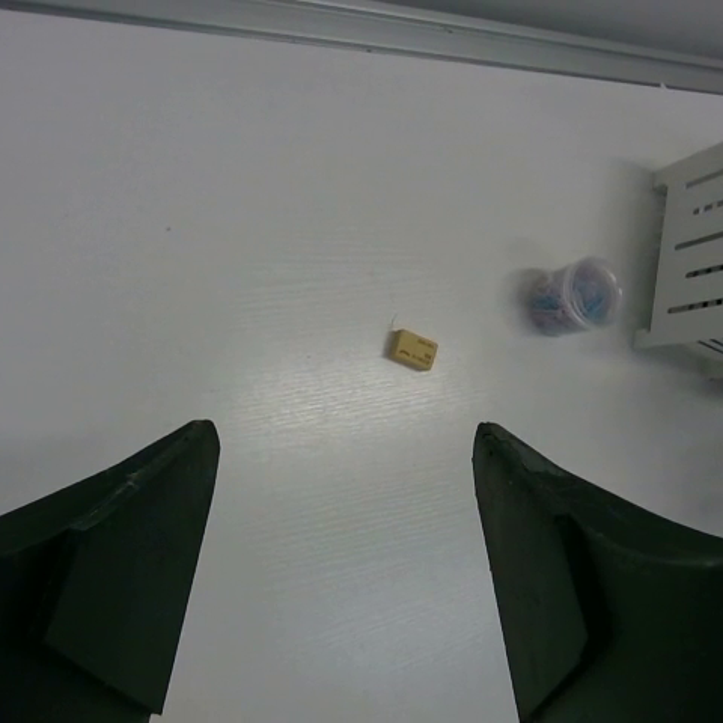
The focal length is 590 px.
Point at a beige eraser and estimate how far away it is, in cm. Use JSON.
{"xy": [413, 350], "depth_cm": 44.2}
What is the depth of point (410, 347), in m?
0.441
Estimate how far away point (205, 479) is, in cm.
14.3
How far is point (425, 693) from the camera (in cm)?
43.6
